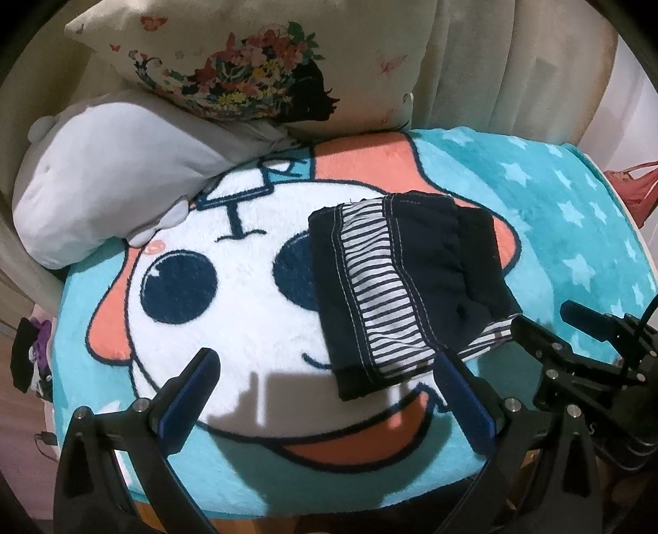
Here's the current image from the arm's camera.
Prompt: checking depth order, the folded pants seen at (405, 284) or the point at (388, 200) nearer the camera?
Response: the folded pants seen at (405, 284)

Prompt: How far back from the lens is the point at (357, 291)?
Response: 170 millimeters

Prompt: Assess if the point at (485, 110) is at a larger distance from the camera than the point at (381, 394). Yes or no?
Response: yes

